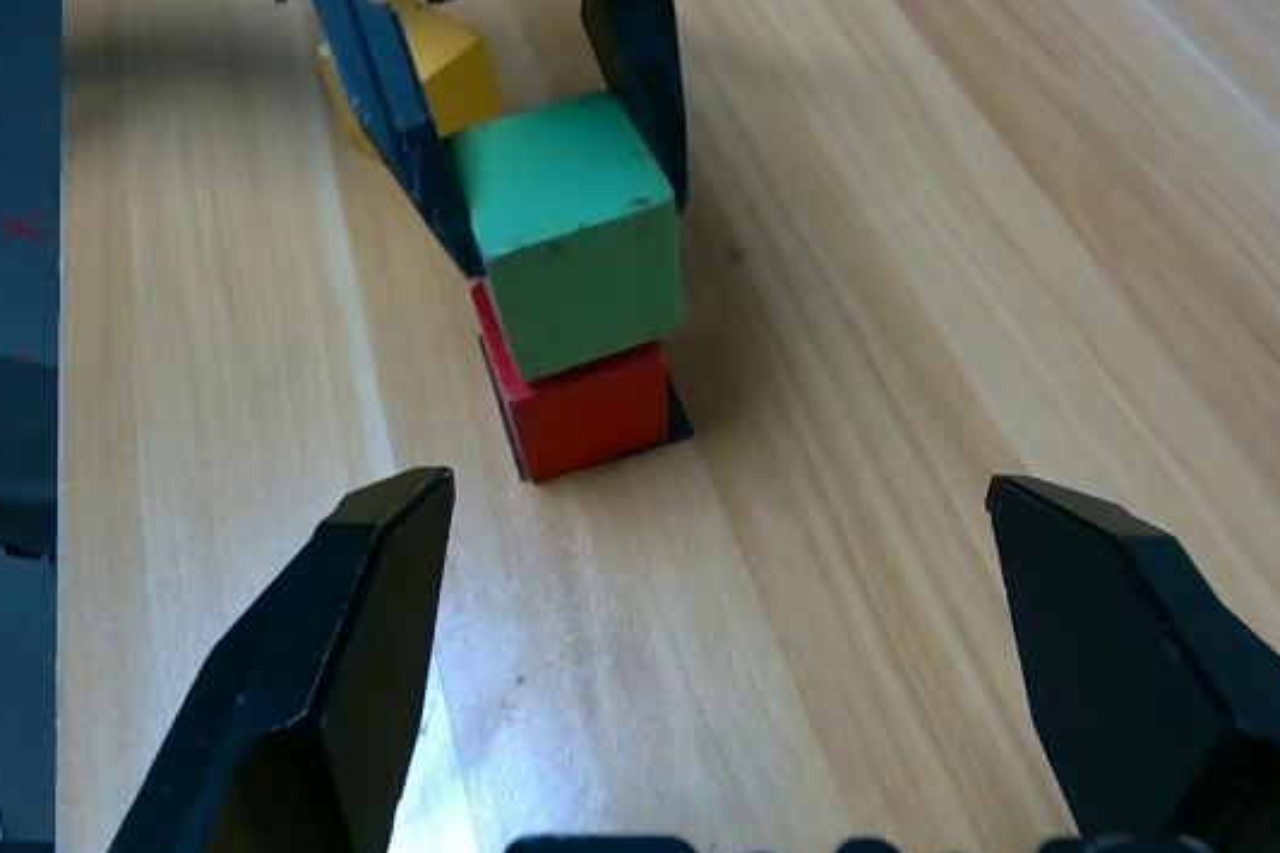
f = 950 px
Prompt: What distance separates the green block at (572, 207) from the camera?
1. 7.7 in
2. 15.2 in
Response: 1

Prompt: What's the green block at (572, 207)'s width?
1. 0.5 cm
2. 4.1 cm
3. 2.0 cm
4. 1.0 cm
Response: 2

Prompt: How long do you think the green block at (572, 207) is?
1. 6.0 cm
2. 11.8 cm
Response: 1

